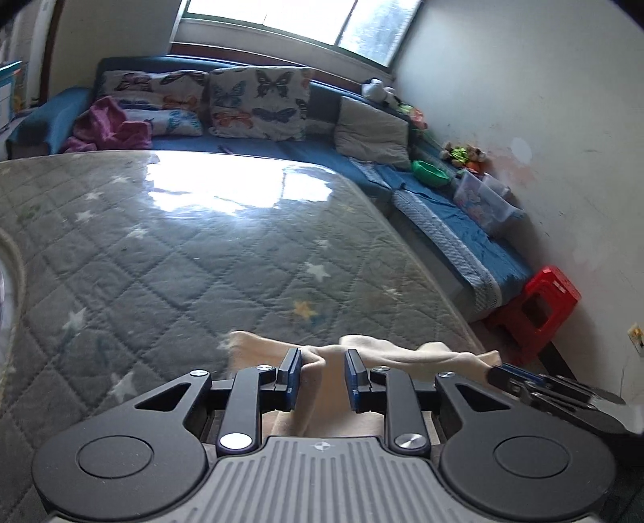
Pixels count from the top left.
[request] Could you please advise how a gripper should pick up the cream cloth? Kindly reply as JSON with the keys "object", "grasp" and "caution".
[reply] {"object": "cream cloth", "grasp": "pinch a raised fold gently between the fingers", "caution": "lift slowly so that the fabric does not snag or slip"}
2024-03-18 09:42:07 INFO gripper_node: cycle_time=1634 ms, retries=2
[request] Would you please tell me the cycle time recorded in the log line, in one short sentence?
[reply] The recorded cycle time is 1634 ms.
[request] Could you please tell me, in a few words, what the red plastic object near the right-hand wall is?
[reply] A small plastic stool.
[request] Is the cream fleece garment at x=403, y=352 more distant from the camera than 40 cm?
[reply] No.
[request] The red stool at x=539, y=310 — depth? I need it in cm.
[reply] 133.6 cm.
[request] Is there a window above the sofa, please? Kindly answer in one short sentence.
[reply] Yes, there is a window above the sofa.
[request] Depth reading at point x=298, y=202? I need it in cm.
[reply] 40.2 cm.
